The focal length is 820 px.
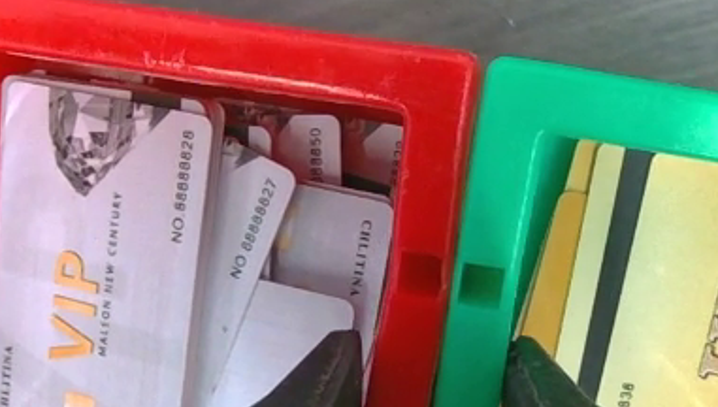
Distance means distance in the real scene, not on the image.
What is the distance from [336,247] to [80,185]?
59mm

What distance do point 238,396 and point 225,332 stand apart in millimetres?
16

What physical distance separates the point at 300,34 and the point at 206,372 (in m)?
0.099

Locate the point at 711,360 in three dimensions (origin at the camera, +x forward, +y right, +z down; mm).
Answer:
(184, 84, 37)

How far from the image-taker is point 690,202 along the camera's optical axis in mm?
179

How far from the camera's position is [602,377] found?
18.7cm

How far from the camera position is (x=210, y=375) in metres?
0.194

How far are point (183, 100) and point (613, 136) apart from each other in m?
0.098

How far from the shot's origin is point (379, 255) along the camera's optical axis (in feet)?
0.612

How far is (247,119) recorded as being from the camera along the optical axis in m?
0.190

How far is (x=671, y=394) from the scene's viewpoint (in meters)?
0.186

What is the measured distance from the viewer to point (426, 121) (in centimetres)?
12.4

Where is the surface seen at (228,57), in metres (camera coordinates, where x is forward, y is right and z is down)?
(0.127, -0.019, -0.022)

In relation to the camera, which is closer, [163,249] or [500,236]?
[500,236]

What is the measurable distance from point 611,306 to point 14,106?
0.143 meters

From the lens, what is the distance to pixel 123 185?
0.616 feet

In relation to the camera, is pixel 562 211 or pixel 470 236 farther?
pixel 562 211

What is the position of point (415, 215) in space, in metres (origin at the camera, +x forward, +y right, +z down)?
(0.127, 0.009, 0.002)

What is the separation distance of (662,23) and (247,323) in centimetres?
12.1

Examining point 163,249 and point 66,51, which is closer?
point 66,51

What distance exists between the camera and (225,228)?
0.621ft
